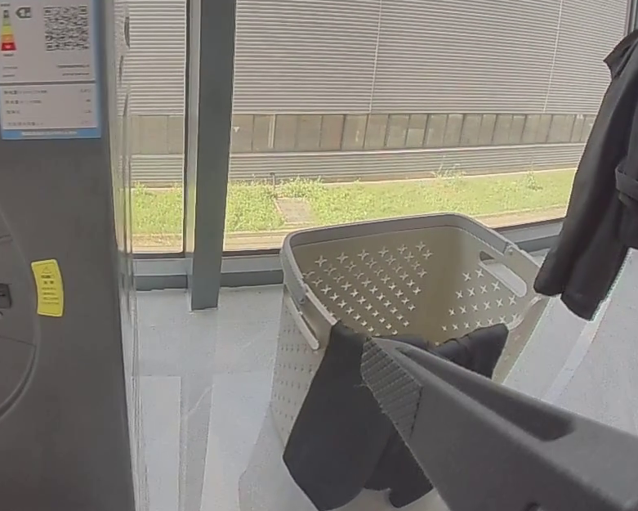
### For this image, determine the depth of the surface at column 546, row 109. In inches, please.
46.0 inches

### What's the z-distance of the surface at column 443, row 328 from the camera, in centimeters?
81.5 centimeters

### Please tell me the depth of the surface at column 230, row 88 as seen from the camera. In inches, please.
27.5 inches

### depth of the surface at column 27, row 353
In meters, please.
0.276 meters

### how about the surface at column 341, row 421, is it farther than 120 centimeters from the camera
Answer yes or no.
no

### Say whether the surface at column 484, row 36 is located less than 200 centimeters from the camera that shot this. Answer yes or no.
yes

